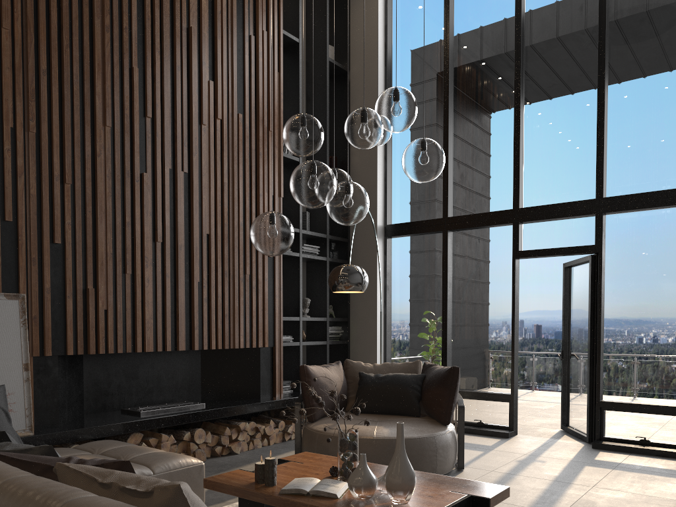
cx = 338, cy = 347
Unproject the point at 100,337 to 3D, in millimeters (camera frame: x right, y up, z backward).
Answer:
(-1882, 84, -4581)

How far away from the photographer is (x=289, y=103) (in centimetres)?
676

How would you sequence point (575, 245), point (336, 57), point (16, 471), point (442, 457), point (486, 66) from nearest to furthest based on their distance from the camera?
1. point (16, 471)
2. point (442, 457)
3. point (575, 245)
4. point (486, 66)
5. point (336, 57)

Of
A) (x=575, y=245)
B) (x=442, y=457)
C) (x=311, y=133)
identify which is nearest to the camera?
(x=311, y=133)

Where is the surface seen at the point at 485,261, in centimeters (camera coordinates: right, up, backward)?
(171, 99, -669)

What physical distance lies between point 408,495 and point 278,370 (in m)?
3.65

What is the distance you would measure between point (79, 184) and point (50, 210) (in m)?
0.32

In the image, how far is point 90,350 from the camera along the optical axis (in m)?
4.51

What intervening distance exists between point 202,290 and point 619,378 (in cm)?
423

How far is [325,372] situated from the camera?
526 centimetres

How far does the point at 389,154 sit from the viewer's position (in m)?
7.37

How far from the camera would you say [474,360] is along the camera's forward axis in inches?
268

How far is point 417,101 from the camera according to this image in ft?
23.5

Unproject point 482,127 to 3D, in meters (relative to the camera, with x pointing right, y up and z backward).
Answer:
(1.66, 2.53, -6.66)

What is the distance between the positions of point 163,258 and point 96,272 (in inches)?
25.8

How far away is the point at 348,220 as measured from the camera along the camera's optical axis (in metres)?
3.12

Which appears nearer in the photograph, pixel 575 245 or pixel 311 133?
pixel 311 133

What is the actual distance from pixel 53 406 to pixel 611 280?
5274mm

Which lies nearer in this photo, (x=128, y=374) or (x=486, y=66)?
(x=128, y=374)

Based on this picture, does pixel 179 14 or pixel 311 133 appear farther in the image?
pixel 179 14

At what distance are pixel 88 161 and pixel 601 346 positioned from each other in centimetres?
502

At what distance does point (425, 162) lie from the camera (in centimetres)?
308

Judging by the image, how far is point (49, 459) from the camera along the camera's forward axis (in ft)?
6.34
